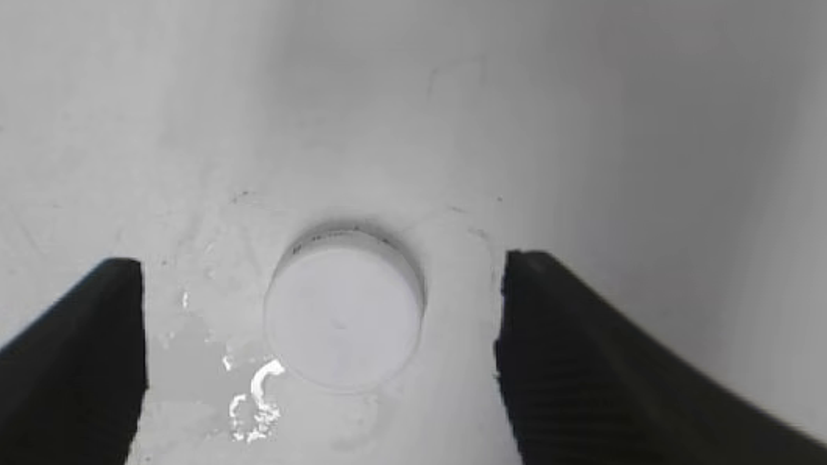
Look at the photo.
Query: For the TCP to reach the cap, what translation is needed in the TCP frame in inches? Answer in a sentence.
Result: The fingertips will meet the cap after a gripper-frame move of 0.2 inches to the right, 1.4 inches down and 1.9 inches forward.
